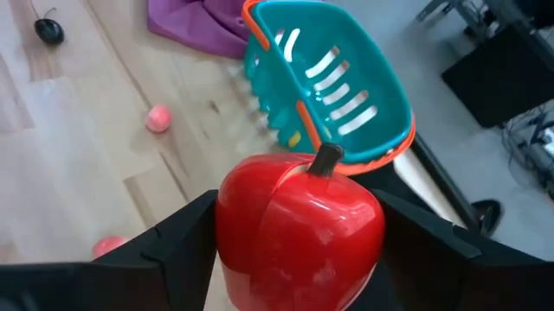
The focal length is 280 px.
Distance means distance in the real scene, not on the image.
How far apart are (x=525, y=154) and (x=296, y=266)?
11.518ft

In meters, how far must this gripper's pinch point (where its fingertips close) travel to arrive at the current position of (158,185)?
0.218

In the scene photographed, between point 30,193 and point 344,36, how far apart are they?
405mm

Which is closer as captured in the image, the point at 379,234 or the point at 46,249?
the point at 379,234

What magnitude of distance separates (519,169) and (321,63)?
9.484 ft

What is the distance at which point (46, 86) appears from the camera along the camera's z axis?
0.280m

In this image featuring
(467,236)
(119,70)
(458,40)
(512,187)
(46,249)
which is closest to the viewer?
(467,236)

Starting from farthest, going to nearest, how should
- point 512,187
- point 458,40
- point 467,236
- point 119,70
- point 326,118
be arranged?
point 458,40, point 512,187, point 326,118, point 119,70, point 467,236

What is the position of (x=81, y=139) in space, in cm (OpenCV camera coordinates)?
(-18.8, -1.4, 27.3)

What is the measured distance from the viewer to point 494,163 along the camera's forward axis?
2298 mm

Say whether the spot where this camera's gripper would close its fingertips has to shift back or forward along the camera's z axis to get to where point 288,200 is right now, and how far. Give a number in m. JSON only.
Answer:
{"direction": "back", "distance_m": 0.032}

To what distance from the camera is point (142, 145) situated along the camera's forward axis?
295 mm

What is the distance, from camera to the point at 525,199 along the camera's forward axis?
2282 millimetres

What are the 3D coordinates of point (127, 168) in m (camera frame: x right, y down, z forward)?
(-0.147, 0.014, 0.279)

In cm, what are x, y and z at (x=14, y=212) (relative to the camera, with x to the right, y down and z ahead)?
(-21.4, 4.7, 22.9)

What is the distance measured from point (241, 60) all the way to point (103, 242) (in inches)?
11.12

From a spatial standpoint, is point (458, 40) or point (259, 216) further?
point (458, 40)

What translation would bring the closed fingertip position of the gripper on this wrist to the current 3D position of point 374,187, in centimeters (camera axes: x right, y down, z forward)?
(11.7, 2.4, 25.6)

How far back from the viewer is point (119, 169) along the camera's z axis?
0.276 metres

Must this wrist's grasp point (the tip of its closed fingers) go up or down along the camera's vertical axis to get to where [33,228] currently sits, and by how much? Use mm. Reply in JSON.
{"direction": "down", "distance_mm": 42}

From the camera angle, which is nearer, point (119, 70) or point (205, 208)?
point (205, 208)

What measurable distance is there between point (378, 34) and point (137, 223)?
2.508 meters

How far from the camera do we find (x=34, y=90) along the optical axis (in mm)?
274

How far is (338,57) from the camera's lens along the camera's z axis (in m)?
0.426

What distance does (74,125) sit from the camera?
0.902 ft

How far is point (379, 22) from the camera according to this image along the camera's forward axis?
2404mm

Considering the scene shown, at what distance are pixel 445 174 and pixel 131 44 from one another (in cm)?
49.7
